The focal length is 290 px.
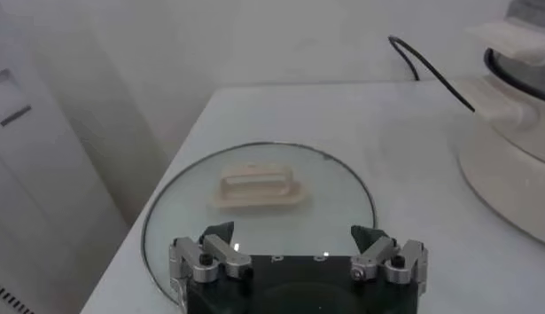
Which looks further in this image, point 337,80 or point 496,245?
point 337,80

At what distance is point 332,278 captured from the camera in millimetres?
147

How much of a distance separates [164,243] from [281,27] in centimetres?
47.0

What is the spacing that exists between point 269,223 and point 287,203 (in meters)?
0.036

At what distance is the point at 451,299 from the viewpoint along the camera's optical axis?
0.262 metres

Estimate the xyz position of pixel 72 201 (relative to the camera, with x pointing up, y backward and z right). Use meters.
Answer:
(-0.095, -0.619, -0.424)

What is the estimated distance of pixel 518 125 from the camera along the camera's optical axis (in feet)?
0.883

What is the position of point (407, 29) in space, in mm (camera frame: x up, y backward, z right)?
(256, -580, 272)

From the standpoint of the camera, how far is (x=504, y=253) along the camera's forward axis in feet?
0.964

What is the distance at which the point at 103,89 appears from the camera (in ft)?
2.353

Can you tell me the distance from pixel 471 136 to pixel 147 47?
639 millimetres

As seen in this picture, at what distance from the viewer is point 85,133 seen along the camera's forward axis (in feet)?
2.633

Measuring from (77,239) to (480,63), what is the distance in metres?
0.945

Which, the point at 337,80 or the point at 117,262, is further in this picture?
the point at 337,80

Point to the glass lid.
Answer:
(260,203)

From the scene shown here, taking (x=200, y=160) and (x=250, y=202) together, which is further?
(x=200, y=160)

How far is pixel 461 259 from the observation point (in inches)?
11.53

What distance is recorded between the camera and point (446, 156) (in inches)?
16.75
